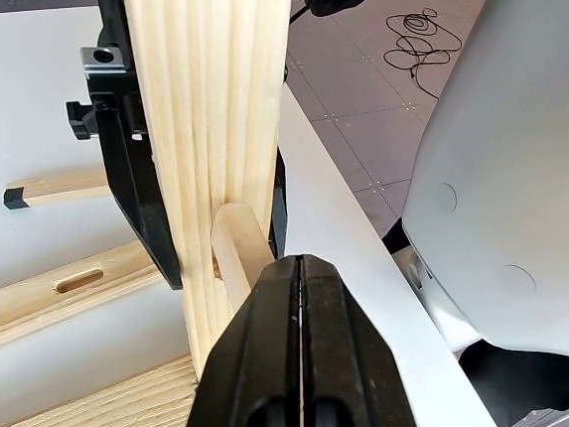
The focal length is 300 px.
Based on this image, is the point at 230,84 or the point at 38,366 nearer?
the point at 230,84

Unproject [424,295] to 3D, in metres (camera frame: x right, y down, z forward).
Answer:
(0.125, 0.073, 0.261)

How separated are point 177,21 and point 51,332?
8.87 inches

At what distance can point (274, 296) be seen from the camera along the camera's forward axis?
0.234ft

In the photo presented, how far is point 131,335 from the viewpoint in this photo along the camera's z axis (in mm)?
212

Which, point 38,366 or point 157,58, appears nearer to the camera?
point 157,58

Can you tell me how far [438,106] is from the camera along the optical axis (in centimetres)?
20.4

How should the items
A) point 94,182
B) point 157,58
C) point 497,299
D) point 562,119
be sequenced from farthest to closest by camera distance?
point 94,182 > point 497,299 > point 562,119 > point 157,58

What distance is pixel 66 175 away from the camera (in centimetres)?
28.0

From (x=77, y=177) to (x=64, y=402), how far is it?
18.6 centimetres

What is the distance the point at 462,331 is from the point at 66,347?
0.32 meters

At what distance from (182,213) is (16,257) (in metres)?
0.21

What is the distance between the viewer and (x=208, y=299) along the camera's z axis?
138 millimetres

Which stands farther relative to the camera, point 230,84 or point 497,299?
point 497,299

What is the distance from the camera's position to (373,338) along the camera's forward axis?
6.1 cm

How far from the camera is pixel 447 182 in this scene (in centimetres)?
19.5

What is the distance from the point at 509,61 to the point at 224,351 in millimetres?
182

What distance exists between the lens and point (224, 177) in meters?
0.11

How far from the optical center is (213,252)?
0.12 metres

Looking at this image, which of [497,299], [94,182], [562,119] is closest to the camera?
[562,119]

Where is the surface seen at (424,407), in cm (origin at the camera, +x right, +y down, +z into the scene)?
(10.2, 14.1, 20.4)

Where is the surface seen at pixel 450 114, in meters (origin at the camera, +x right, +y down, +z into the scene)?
(0.101, -0.059, 0.189)

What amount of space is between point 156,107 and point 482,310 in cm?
22.2
